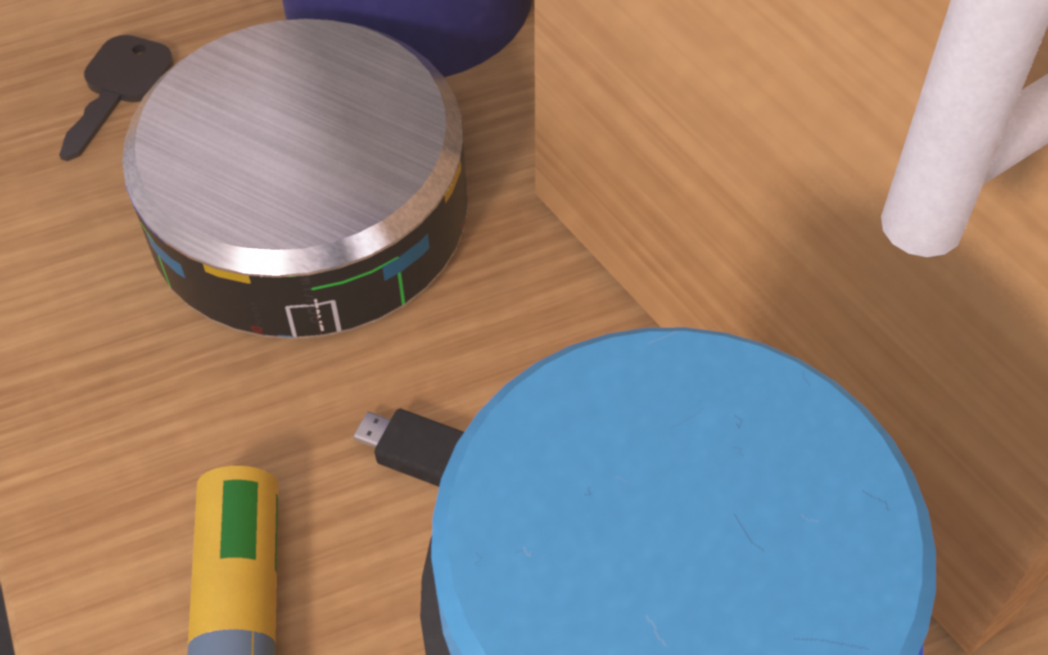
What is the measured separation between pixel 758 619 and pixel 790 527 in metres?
0.01

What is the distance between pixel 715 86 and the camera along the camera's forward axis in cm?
27.1

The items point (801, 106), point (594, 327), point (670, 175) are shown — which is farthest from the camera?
point (594, 327)

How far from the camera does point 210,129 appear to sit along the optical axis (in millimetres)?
345

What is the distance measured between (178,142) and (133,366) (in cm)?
5.7

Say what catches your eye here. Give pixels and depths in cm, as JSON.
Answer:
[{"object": "can", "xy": [299, 177], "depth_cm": 33.6}]

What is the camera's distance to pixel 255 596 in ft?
0.97

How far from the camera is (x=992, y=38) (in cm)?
15.2

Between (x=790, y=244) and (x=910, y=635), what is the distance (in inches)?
5.16

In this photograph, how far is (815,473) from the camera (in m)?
0.17

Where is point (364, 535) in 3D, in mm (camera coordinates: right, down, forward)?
(-37, 48, 321)

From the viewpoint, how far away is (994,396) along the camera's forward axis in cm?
24.5

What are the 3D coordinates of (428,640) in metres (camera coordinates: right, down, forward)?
(-0.012, 0.040, 0.177)

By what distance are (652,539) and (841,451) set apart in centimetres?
2.6

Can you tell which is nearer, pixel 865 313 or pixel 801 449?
pixel 801 449

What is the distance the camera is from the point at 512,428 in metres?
0.17

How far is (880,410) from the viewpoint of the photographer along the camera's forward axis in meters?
0.28

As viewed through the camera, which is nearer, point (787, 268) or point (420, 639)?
point (787, 268)
